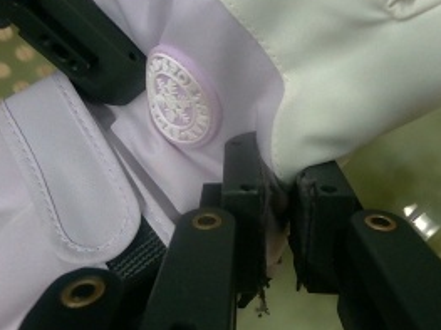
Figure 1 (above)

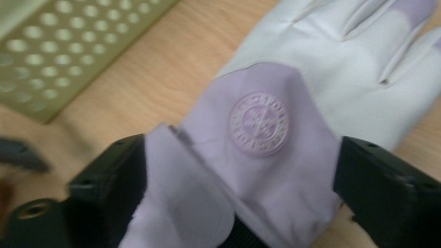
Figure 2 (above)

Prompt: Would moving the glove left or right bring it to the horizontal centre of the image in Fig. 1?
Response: left

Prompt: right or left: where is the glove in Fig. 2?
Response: right

